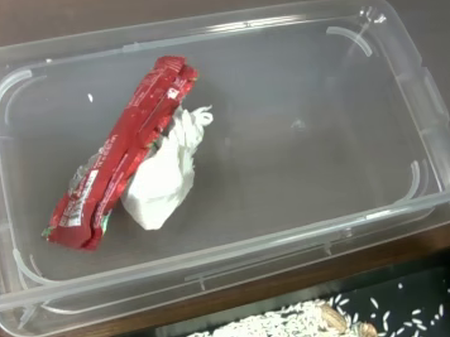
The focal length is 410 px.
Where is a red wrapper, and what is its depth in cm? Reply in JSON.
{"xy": [100, 181], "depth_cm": 21.4}
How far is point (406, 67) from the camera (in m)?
0.301
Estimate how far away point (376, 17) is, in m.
0.310
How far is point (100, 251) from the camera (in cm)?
24.5
